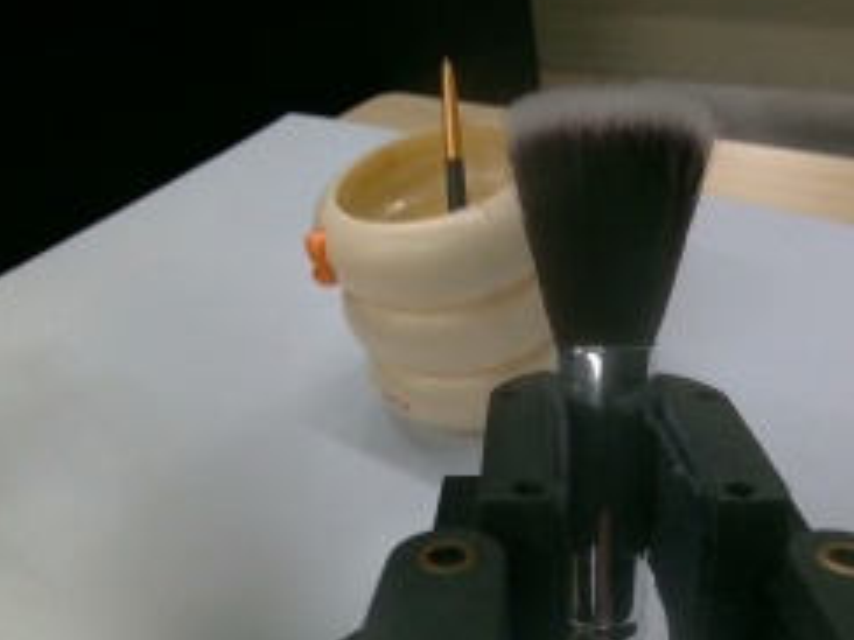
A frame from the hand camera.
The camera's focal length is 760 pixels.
Question: Mirror this picture across its horizontal midline: is the shiny metal ferrule now left or right of centre?
Answer: right

Question: Suppose a camera move to centre the shiny metal ferrule is too large. Which side of centre will the shiny metal ferrule end up on, left or right?
Answer: left

Question: If the photo were flipped horizontally, which side would the bristles be on, left or right?
Answer: left

Question: If x were measured rightward from the left edge, which of the bristles and the image centre would have the higher x, the centre or the object?
Answer: the object

